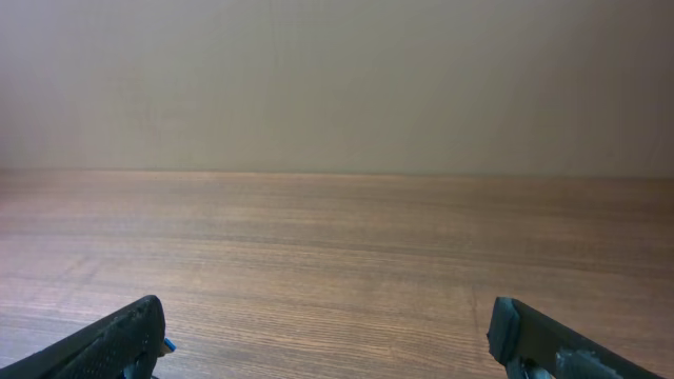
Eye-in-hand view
Input: If I drew a straight line from the point at 474,330 to the point at 124,123, how long would it be? Give it in cm. Reply in plain English.
Output: ~71.5 cm
Input: Please tell me the depth of the point at 370,132 as seen from the camera. Give it in cm. Reply in plain English.
Output: It's about 60.2 cm away.
Input: At what distance from the camera does the point at 487,254 appear? Give it in cm. Reply in plain English.
Output: 40.3 cm or so.
Input: Where along the depth axis is the point at 124,123, counting from the camera? Give it in cm. Reply in plain English.
Output: The point at 124,123 sits about 68.4 cm away.
Input: Give me the range from the camera to the point at 474,330. Give it in cm. Reply in plain English.
Output: 30.7 cm from the camera.
Input: How far from the point at 487,254 is the point at 533,102? Give it in cm. Reply in plain English.
Output: About 28.2 cm.
Input: Work out how far the point at 251,132 is from the camera's viewpoint. Give it in cm. Reply in plain English.
Output: Approximately 64.3 cm.
